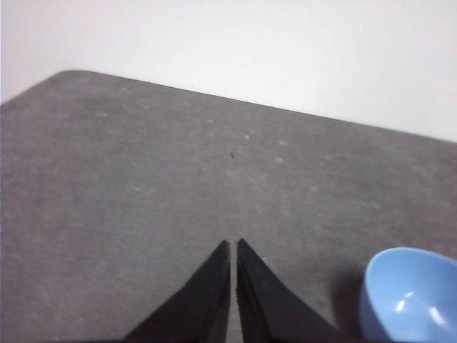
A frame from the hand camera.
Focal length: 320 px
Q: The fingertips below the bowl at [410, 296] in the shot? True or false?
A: false
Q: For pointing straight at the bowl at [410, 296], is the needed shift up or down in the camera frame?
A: down
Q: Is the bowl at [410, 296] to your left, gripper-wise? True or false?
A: false
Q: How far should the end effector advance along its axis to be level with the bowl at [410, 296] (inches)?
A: 5.0 inches
